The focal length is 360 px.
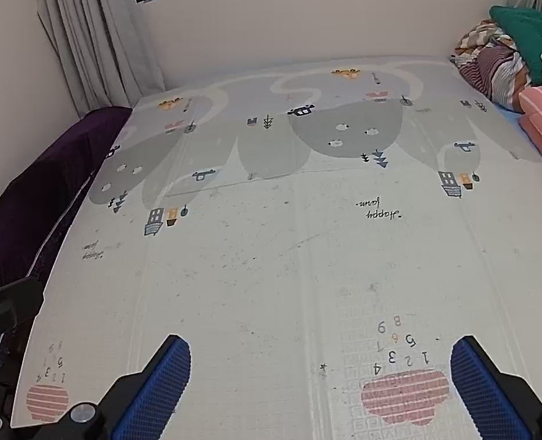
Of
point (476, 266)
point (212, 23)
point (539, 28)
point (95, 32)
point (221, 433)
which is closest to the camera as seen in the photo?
point (221, 433)

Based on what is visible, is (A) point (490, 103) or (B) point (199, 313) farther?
(A) point (490, 103)

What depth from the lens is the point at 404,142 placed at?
3.416 feet

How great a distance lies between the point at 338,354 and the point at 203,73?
4.947 feet

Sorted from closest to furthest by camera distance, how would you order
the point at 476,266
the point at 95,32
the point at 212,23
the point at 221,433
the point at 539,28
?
the point at 221,433, the point at 476,266, the point at 539,28, the point at 95,32, the point at 212,23

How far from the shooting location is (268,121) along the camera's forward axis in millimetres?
1257

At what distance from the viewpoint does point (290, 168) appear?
3.376 feet

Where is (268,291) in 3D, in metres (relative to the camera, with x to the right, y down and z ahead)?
(-0.006, 0.154, 0.764)

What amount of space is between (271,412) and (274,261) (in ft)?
1.13

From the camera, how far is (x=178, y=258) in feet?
2.88

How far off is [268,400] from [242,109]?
3.556 ft

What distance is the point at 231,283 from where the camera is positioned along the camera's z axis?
0.80 m

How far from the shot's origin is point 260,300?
0.75 m

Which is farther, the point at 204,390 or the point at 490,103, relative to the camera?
the point at 490,103

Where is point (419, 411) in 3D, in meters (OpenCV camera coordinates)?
(0.253, 0.339, 0.526)

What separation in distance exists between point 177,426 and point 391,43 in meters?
1.73

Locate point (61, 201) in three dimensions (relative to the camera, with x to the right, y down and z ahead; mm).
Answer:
(-756, -75, 1126)

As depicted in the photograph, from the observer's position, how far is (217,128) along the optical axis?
50.80 inches

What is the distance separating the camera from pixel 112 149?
54.79 inches

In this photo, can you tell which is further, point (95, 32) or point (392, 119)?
point (95, 32)

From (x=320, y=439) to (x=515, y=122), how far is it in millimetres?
1225

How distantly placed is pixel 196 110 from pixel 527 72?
133.8 centimetres

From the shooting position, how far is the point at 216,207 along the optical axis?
38.33 inches
